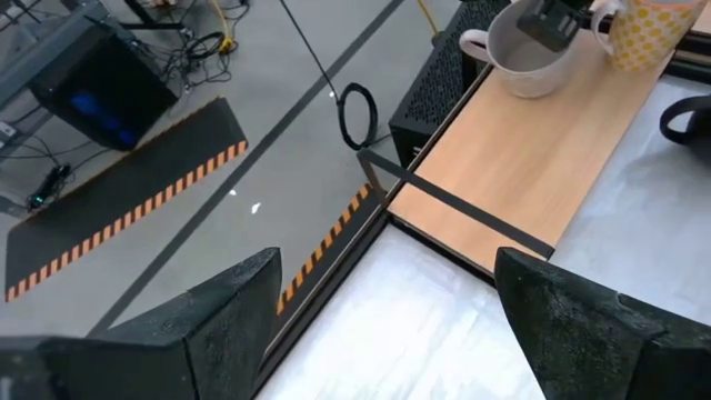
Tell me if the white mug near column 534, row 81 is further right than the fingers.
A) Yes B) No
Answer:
A
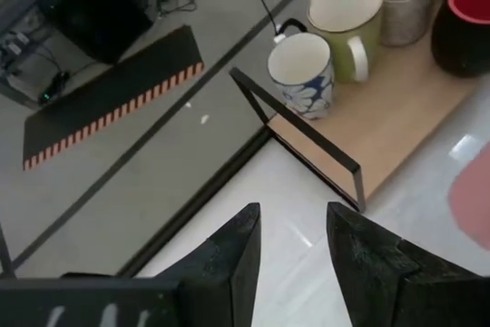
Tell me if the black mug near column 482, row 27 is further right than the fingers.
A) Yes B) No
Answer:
A
